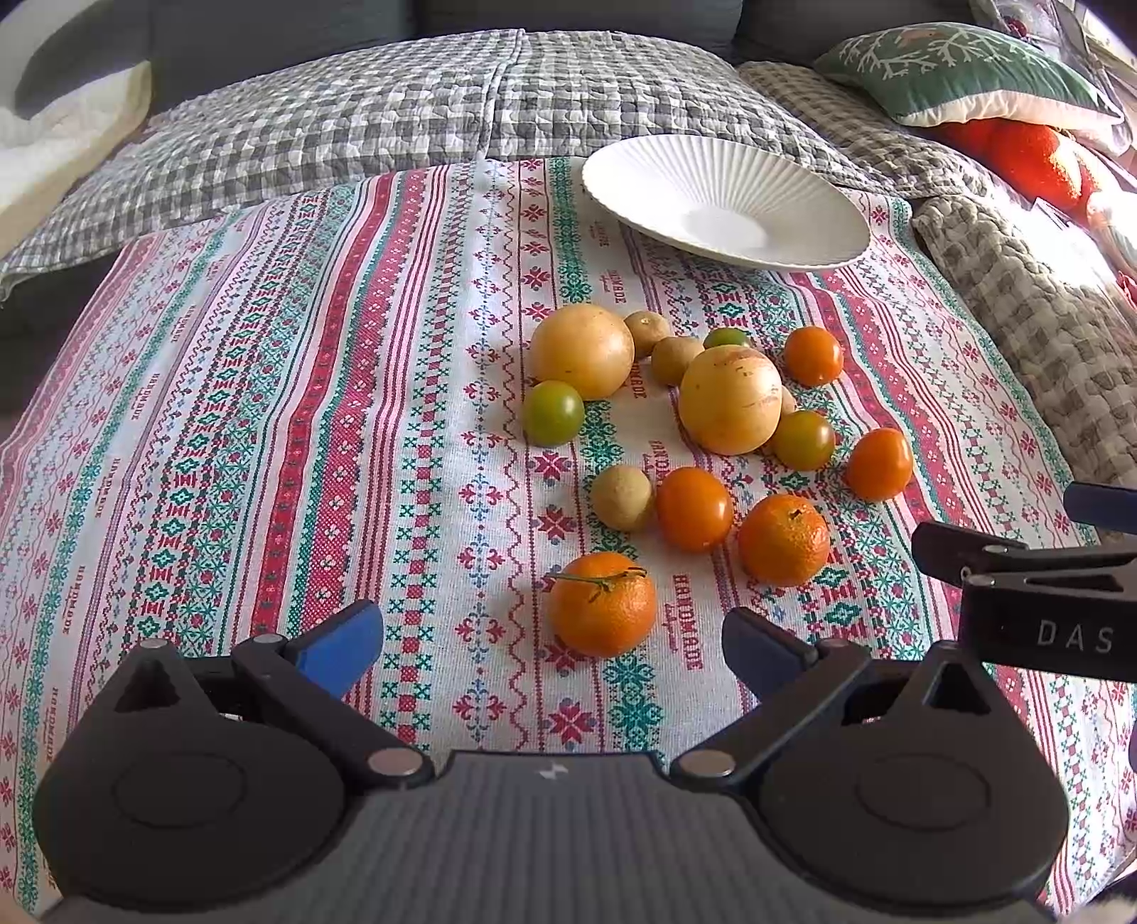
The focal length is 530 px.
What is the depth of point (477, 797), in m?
0.056
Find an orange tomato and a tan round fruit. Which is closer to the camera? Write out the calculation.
Orange tomato: pixel (693, 502), depth ≈ 20.1 cm
Tan round fruit: pixel (586, 347), depth ≈ 23.6 cm
Compare the depths: 20.1 < 23.6
Closer to the camera: orange tomato
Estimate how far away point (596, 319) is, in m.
0.240
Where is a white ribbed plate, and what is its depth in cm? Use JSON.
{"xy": [712, 197], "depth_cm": 36.3}
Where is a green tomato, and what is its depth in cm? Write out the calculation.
Pixel: (554, 409)
Edges: (552, 380), (552, 446)
Size in the image = 446 - 380 = 66 px
Physical size ≈ 2.9 cm
Distance from the camera = focal length · physical size / size in the image = 530 · 2.9 / 66 = 23.3 cm
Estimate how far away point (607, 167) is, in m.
0.338
